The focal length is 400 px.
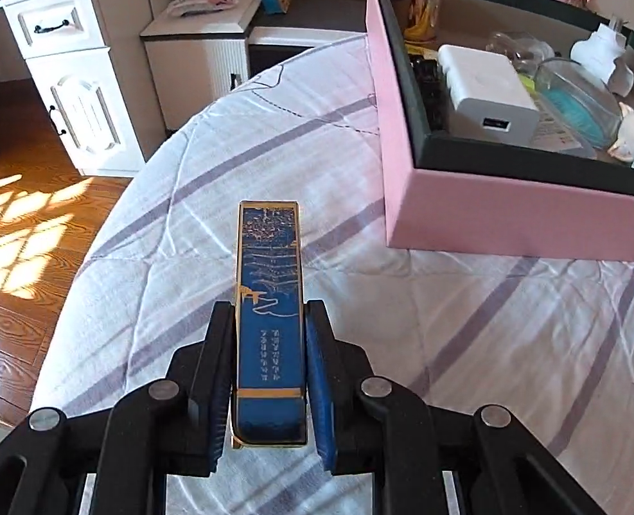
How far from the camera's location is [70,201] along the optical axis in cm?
106.8

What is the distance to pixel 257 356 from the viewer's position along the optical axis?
10.1 cm

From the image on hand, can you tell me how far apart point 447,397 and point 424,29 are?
24.7 centimetres

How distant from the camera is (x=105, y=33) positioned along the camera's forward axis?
27.93 inches

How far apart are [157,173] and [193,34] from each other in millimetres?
875

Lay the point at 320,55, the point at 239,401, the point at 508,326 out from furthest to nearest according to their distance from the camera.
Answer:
the point at 320,55 > the point at 508,326 > the point at 239,401

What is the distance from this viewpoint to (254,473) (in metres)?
0.111

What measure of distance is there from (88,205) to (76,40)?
1.721 feet

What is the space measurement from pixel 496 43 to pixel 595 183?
17.6 centimetres

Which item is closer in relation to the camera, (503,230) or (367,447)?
(367,447)

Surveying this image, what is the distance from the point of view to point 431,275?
6.24 inches

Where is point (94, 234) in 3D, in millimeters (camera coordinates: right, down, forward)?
(-636, -56, 1011)

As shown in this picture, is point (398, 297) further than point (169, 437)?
Yes

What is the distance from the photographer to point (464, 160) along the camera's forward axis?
0.128 m

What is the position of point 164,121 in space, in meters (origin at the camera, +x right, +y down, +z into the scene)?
(-0.471, -0.421, 1.117)

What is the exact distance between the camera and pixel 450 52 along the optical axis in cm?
15.9

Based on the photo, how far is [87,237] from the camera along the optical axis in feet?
3.282

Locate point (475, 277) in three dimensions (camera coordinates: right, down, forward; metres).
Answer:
(0.068, 0.010, 0.159)

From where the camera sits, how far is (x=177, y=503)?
0.337 ft

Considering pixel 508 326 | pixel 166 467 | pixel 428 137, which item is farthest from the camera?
pixel 508 326

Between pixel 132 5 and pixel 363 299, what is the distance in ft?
3.346

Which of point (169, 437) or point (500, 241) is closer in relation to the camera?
point (169, 437)

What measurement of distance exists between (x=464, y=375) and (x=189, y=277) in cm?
11.1
